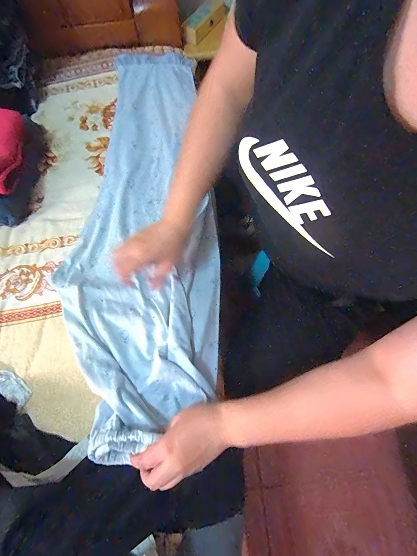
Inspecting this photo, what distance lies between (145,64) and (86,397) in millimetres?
805

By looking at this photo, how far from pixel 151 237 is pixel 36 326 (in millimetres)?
272

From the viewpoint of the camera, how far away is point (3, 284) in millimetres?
502

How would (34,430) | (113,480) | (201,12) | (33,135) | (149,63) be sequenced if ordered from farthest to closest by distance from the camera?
(201,12), (149,63), (33,135), (34,430), (113,480)

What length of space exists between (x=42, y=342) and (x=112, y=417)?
19.3 centimetres

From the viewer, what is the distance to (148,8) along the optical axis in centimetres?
76.8

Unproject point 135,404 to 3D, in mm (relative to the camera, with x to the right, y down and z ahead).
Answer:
(-106, 183, 380)

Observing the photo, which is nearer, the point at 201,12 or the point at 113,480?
the point at 113,480

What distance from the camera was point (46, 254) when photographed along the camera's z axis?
0.522m

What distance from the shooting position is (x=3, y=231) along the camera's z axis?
0.560m

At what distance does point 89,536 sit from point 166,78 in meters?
0.926

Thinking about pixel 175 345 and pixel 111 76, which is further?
pixel 111 76

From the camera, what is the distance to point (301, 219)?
26.2cm

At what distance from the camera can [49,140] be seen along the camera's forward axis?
0.642 metres

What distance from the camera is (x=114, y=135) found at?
622mm

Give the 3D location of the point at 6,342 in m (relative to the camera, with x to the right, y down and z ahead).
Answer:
(-0.361, 0.115, 0.469)

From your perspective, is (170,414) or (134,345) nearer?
(170,414)

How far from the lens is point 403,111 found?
0.589 ft

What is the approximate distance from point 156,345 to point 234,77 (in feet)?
1.312

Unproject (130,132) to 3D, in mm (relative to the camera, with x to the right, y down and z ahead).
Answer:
(-186, -347, 624)

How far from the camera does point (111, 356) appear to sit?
42.6cm

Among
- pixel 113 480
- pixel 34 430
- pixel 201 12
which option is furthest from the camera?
pixel 201 12

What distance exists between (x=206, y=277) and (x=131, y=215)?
7.91 inches
